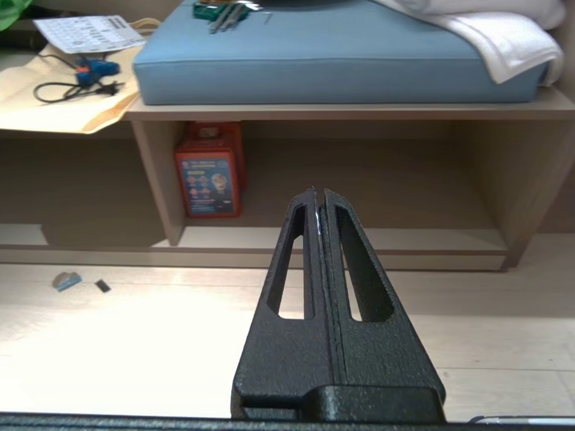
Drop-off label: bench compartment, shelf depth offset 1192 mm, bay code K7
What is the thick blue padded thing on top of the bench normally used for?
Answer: It is a cushion, normally used for sitting or lying on comfortably.
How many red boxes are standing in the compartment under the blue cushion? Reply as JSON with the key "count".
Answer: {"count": 1}
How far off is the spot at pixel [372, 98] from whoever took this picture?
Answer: Roughly 69.7 cm.
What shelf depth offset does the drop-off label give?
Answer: 1192 mm
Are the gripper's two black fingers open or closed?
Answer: They are closed, with their tips together.
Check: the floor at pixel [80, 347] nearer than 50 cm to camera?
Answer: no
